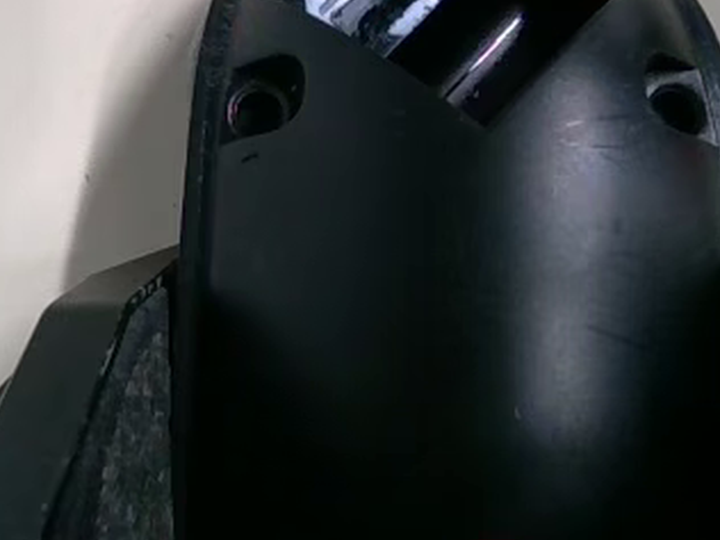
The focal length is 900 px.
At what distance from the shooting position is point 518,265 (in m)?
0.082

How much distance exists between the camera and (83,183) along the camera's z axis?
11.0 centimetres

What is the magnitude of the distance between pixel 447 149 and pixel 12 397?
4.3 cm

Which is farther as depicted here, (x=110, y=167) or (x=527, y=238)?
(x=110, y=167)

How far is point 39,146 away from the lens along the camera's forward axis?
0.111 m

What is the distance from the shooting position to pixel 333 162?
83 mm

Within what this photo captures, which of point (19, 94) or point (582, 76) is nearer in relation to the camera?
point (582, 76)

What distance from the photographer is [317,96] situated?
0.278 feet

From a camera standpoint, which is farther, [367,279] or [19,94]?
[19,94]

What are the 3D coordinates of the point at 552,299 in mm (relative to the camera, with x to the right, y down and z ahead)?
(18, 3, 82)

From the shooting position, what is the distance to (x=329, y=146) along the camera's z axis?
0.084 metres

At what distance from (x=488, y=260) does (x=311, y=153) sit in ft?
0.063

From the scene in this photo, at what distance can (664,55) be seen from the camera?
8.8 centimetres

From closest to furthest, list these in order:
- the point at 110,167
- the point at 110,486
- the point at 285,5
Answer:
1. the point at 110,486
2. the point at 285,5
3. the point at 110,167

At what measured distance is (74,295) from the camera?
0.080 meters

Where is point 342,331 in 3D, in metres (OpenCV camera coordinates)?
(-0.001, 0.005, 0.080)

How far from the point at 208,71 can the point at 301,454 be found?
3.8 centimetres

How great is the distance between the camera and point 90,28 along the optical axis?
0.115 meters

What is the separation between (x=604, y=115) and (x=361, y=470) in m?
0.040

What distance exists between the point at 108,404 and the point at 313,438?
0.064ft

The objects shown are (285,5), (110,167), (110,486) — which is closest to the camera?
(110,486)

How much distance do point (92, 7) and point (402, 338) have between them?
66 mm

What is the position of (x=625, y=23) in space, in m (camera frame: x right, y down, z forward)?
(0.027, -0.025, 0.088)
